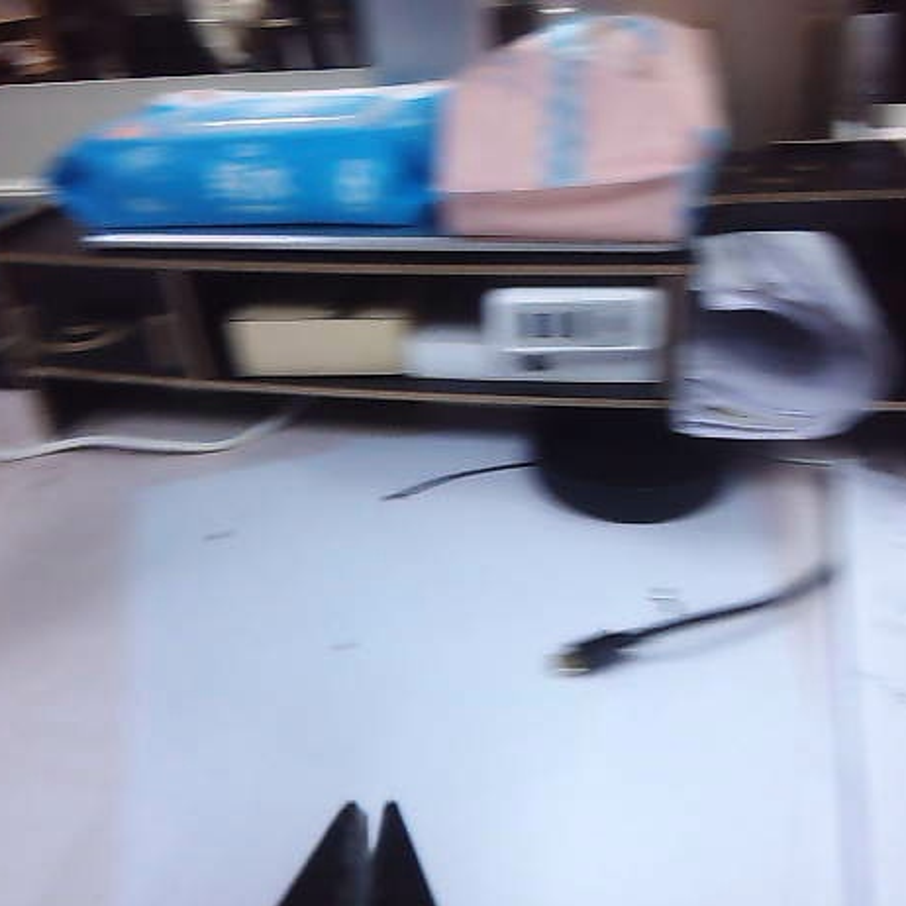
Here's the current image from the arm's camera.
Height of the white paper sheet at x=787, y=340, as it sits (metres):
0.104
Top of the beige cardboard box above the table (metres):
0.074
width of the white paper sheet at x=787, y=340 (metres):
0.082
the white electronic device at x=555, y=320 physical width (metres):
0.030
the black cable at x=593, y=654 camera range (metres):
0.323
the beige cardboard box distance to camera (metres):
0.460
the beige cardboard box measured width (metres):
0.034
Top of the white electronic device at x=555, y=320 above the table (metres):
0.090
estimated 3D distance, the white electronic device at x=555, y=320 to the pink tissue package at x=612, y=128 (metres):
0.086
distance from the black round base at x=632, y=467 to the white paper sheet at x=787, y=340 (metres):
0.088
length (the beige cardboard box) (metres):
0.092
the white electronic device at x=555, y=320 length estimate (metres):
0.083
